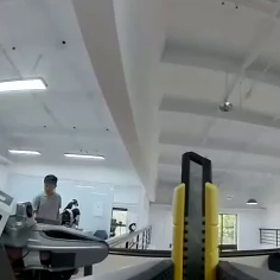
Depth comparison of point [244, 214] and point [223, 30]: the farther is point [244, 214].
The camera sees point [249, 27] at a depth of 203 cm.
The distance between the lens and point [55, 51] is 313 cm.
